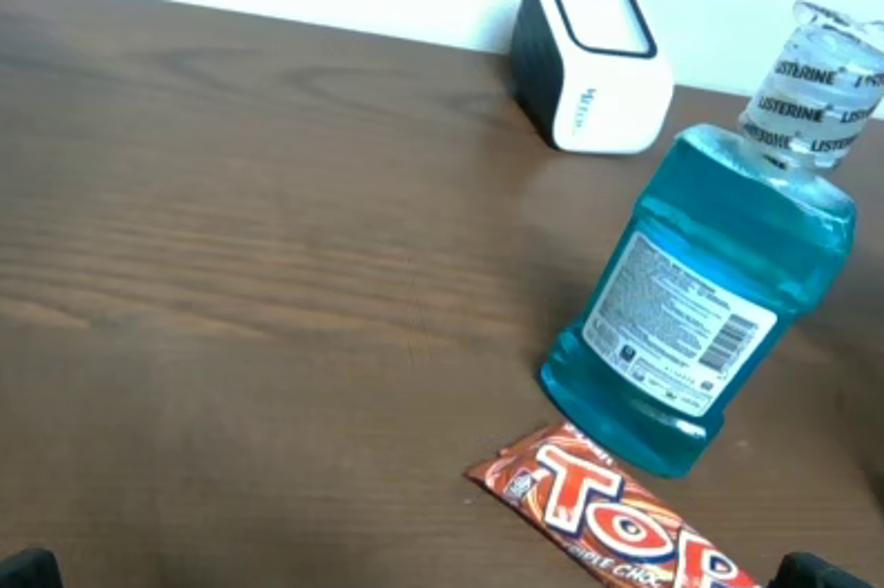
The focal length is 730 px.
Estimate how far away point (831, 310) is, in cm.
43.4
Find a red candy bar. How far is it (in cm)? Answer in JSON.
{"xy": [551, 477], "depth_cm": 27.3}
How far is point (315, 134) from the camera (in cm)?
44.5
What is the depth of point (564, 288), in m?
0.389
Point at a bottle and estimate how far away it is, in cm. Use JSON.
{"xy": [733, 246], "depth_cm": 24.1}
